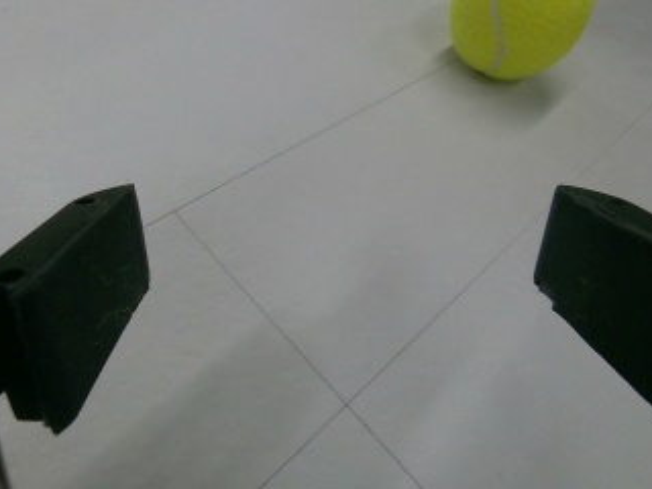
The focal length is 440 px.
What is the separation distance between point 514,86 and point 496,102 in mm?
23

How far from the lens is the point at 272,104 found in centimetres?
20.4

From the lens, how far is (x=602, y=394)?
0.476 feet

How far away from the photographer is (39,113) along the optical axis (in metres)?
0.181

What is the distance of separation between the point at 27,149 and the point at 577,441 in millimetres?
218

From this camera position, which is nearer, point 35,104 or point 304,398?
point 304,398

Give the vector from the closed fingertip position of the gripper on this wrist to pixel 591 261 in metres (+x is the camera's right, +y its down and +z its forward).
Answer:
(0.047, 0.008, -0.025)

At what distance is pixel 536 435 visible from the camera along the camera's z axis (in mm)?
134

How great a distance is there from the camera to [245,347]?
0.443 ft

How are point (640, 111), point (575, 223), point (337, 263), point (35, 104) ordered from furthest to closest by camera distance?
point (640, 111) → point (35, 104) → point (337, 263) → point (575, 223)

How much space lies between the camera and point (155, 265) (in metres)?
0.146

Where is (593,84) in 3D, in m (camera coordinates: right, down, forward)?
(0.155, -0.093, 0.259)

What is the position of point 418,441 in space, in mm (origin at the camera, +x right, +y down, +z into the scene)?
(26, 56, 127)

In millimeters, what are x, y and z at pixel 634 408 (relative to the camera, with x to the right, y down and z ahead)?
(99, 53, 144)

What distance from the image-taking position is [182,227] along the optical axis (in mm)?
157

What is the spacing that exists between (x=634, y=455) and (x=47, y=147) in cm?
23.0

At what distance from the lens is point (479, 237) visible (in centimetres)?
17.6

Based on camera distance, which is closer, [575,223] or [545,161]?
[575,223]

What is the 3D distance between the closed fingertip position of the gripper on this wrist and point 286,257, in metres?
0.052

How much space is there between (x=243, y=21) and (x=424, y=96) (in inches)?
4.26

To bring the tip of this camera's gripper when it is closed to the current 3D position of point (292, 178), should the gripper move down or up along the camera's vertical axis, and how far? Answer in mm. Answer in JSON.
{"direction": "up", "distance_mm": 22}

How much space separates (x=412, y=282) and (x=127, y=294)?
0.101 meters

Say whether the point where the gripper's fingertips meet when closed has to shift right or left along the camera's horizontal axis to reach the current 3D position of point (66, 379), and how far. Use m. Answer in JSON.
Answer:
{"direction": "left", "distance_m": 0.042}

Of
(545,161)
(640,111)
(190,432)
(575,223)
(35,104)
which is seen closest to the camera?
(575,223)

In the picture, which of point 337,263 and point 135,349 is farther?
point 337,263

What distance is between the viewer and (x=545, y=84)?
0.824 feet

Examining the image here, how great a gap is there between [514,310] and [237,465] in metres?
0.106
